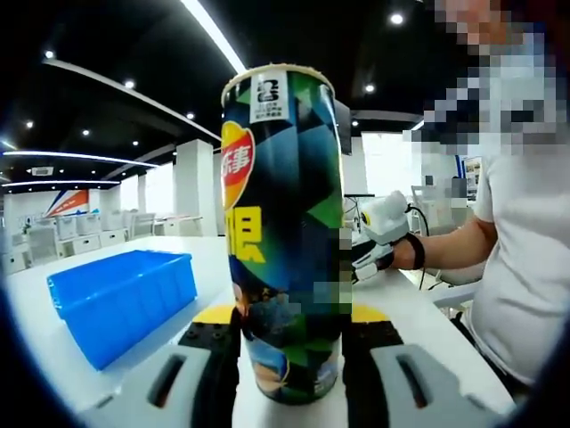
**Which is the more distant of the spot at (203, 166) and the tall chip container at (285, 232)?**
The spot at (203, 166).

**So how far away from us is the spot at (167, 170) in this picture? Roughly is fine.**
457 centimetres.

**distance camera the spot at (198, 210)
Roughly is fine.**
383 centimetres.

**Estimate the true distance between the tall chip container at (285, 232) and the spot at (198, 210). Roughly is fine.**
430 centimetres.

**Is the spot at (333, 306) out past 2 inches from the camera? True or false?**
True.

